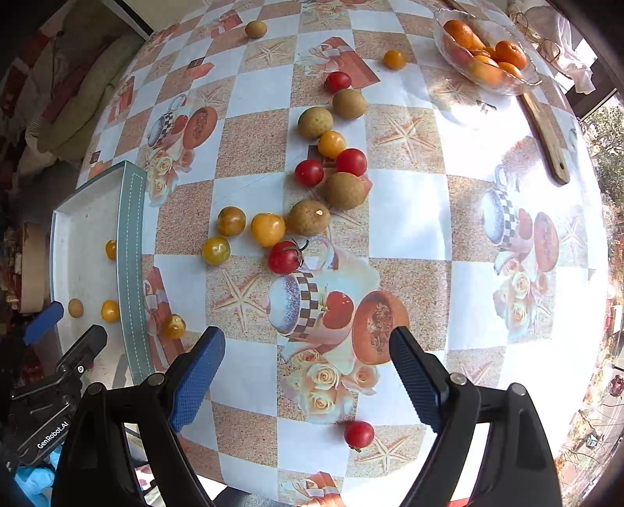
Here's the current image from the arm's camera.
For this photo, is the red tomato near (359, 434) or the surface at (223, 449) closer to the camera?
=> the red tomato near (359, 434)
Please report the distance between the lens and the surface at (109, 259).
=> 206 millimetres
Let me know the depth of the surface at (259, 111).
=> 183 millimetres
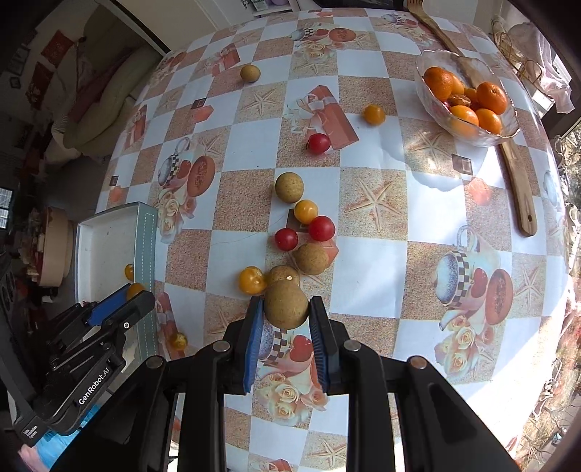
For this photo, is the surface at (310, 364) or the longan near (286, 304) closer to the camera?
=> the longan near (286, 304)
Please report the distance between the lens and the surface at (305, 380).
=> 182 millimetres
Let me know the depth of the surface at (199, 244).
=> 230 millimetres
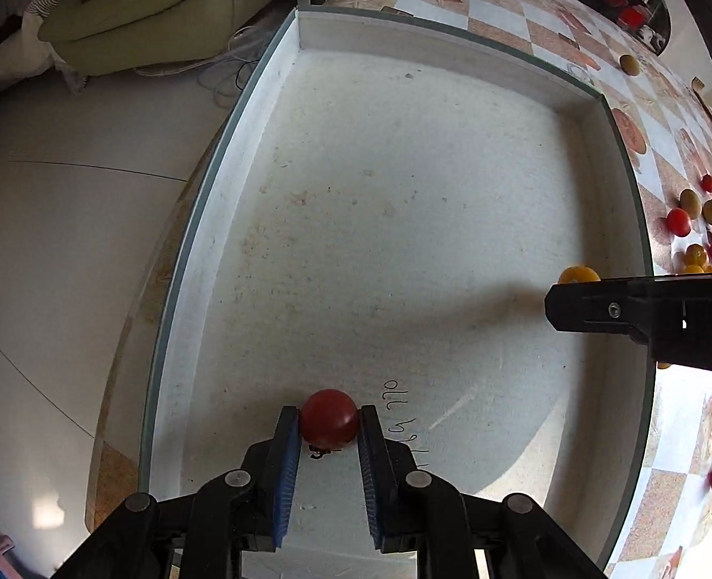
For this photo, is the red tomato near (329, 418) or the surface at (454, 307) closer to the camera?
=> the red tomato near (329, 418)
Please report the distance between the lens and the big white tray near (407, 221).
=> 146 millimetres
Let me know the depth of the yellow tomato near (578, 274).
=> 121 millimetres
